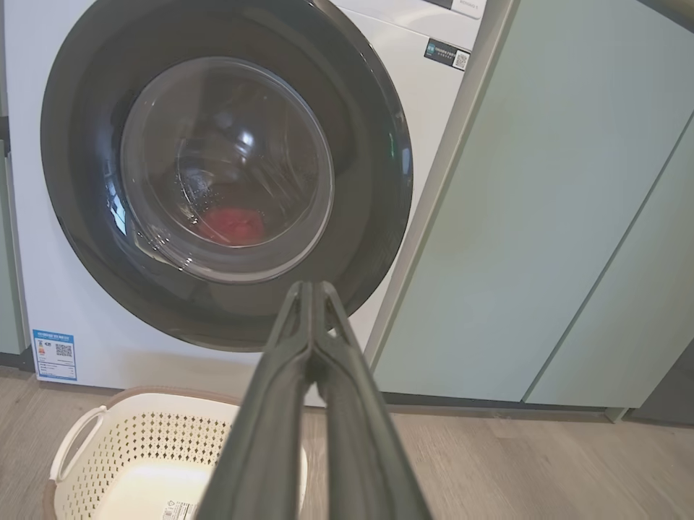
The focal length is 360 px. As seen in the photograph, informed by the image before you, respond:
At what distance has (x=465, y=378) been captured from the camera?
2.688 feet

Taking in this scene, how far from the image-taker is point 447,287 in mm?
688

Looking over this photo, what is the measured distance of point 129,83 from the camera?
43.7 cm

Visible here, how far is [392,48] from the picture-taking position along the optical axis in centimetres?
47.4

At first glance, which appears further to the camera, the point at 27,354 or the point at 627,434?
the point at 627,434

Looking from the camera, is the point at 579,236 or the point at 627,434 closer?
the point at 579,236

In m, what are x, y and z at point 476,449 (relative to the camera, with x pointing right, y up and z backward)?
(0.293, -0.432, -0.831)

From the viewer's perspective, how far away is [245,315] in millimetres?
576

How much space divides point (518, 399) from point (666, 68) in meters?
0.737

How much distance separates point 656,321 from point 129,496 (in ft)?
3.751

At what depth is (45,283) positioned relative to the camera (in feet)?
1.756

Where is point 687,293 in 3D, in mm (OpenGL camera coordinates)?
(791, -78, -847)

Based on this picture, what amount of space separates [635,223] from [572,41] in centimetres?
38.9

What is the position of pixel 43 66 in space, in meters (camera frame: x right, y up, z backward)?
(-0.383, 0.246, -0.402)

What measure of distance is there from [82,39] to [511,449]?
110.7 cm

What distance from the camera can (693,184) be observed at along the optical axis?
705 millimetres

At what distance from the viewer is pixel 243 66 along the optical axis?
1.512 feet

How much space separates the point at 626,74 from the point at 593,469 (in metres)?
0.868

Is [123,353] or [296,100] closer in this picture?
[296,100]

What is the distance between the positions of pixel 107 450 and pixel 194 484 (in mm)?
150

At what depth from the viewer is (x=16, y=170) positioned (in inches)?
17.86

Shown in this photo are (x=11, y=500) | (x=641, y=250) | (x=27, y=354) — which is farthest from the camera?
(x=641, y=250)

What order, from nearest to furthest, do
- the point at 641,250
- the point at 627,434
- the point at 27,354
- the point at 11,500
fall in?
the point at 11,500
the point at 27,354
the point at 641,250
the point at 627,434
